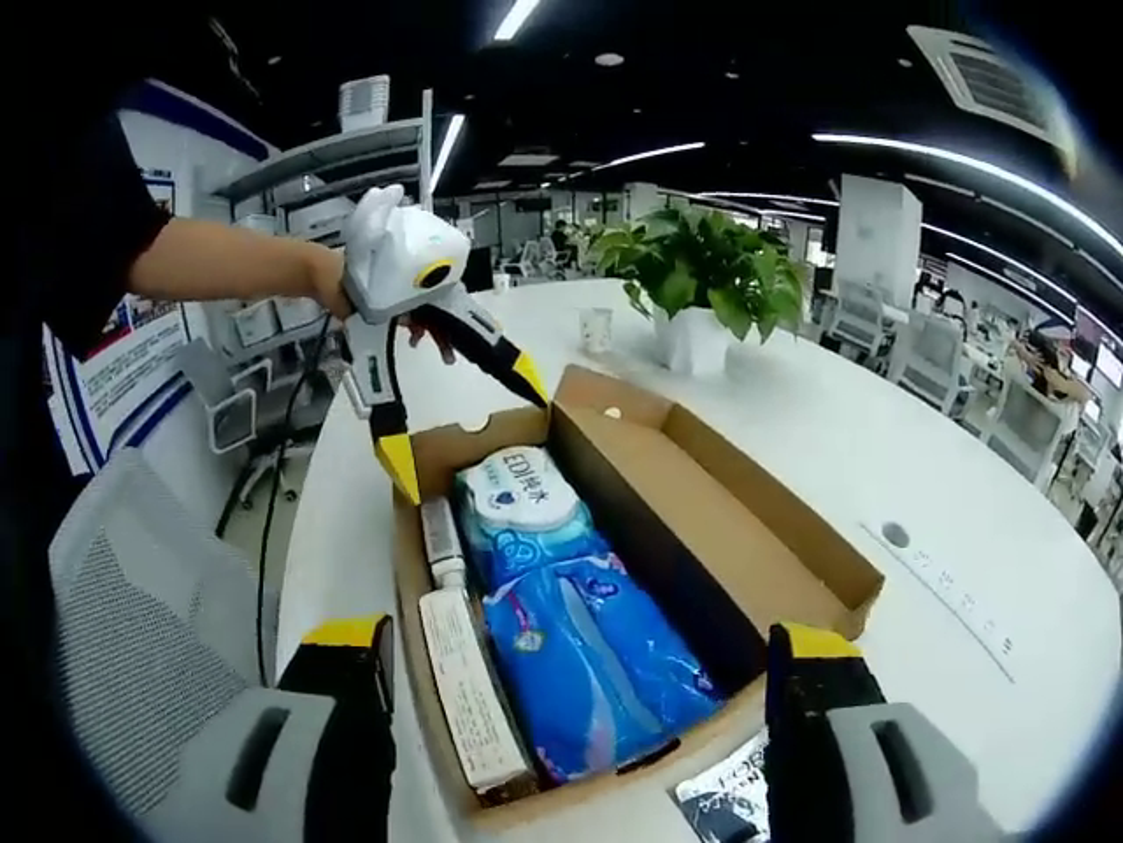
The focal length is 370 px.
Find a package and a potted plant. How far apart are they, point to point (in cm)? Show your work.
Package: at (523, 518), depth ~ 25.1 cm
Potted plant: at (715, 276), depth ~ 49.9 cm
Difference in the image plane ~ 40.2 cm
Depth difference = 49.9 - 25.1 = 24.8 cm
Distance = sqrt(difference in the image plane**2 + depth difference**2) = sqrt(40.2**2 + 24.8**2) = 47.2 cm
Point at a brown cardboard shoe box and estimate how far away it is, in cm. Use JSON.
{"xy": [734, 557], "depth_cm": 21.5}
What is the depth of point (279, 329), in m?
1.562
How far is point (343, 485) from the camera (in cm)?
38.0
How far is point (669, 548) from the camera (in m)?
0.210
